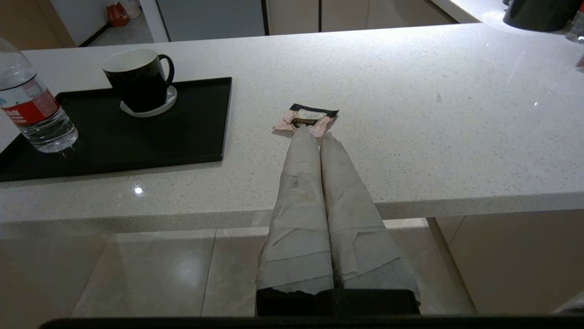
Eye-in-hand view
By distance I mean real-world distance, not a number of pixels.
Prompt: Give an estimate of the distance between the spot at pixel 159,275 and the spot at pixel 470,248. Tell me briefly.
Response: About 1.205 metres apart.

Prompt: If you measured straight from the spot at pixel 212,293 to the spot at pixel 511,45 with a ruler, what would you get? Answer in a sentence.
Response: The distance is about 1.210 metres.

Prompt: Camera-wise, the spot at pixel 239,176 or the spot at pixel 94,252, which is closer? Answer in a sentence.
Response: That would be the spot at pixel 239,176.

Prompt: Could you work out the distance between the spot at pixel 94,252 and the spot at pixel 166,307? Tell me briefly.
Response: About 0.444 metres apart.

Prompt: The spot at pixel 511,45 is how far from the camera? Answer in a sentence.
Response: That's 0.658 metres.

Prompt: distance from camera to the spot at pixel 166,307? Answer in a sentence.
Response: I'd say 1.128 metres.

